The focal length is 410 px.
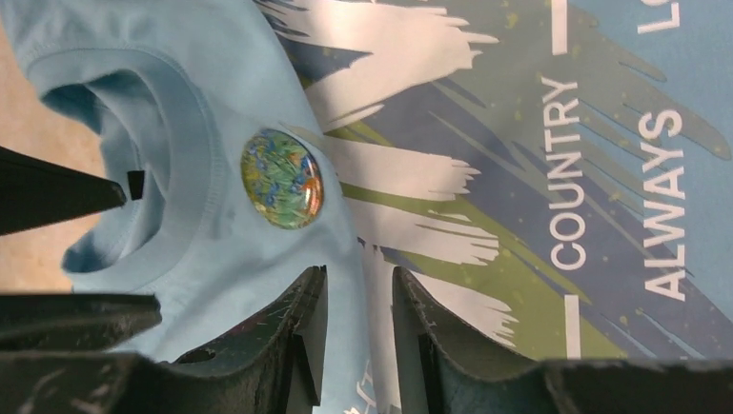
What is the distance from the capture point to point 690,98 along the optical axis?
0.449 feet

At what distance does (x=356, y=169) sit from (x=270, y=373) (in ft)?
0.424

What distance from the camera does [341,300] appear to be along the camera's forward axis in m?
0.174

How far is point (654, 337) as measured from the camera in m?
0.149

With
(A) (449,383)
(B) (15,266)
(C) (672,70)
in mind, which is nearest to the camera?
(A) (449,383)

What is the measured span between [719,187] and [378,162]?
0.122m

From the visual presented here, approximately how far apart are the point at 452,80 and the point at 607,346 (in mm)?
120

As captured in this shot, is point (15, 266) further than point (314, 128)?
Yes

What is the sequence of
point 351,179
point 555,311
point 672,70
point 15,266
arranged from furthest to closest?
point 15,266, point 351,179, point 555,311, point 672,70

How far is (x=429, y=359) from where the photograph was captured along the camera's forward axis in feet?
0.234

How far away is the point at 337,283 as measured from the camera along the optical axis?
0.174m

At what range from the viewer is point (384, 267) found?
0.186 meters

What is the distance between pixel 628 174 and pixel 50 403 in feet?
0.548

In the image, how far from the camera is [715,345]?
142 mm

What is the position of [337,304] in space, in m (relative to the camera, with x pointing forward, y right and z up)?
(0.174, -0.012, -0.041)

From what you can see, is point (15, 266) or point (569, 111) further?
point (15, 266)

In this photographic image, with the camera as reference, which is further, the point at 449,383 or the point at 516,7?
the point at 516,7

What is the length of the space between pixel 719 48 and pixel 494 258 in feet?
0.332

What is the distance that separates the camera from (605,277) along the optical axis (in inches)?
6.04

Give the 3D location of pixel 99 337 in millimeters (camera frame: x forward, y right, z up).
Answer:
(141, -93, -45)

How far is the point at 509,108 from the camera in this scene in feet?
0.525

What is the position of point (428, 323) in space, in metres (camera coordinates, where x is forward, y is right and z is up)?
(0.091, 0.014, -0.026)

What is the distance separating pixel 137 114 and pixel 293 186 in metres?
0.103
